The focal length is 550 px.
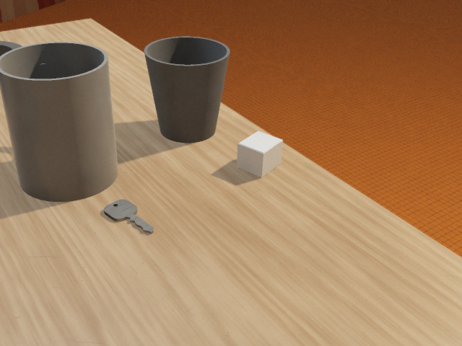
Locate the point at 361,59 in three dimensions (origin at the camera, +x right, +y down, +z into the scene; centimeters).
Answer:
(84.2, -73.4, 352.5)

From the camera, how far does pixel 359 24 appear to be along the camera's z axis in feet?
13.68

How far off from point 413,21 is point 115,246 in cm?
432.4

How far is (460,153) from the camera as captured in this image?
251.5 cm

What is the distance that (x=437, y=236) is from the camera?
198.4 cm

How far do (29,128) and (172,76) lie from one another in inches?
5.81

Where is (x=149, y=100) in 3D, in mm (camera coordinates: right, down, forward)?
(-99, -88, 665)

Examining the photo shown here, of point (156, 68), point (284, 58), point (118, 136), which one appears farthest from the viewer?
point (284, 58)

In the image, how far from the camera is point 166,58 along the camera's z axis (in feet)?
1.93

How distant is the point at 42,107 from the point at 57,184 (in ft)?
0.24

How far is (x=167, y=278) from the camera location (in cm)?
40.3

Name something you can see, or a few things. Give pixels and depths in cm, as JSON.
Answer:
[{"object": "key", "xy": [125, 213], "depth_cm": 46.4}, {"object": "mug", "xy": [60, 119], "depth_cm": 43.9}]

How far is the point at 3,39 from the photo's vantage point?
0.83m

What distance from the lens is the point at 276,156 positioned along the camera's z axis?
1.749ft

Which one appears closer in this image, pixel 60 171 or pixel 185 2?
pixel 60 171

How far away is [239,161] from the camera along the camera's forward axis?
0.53 m

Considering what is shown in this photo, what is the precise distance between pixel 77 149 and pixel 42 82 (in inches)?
2.56

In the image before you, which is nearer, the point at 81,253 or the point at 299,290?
the point at 299,290
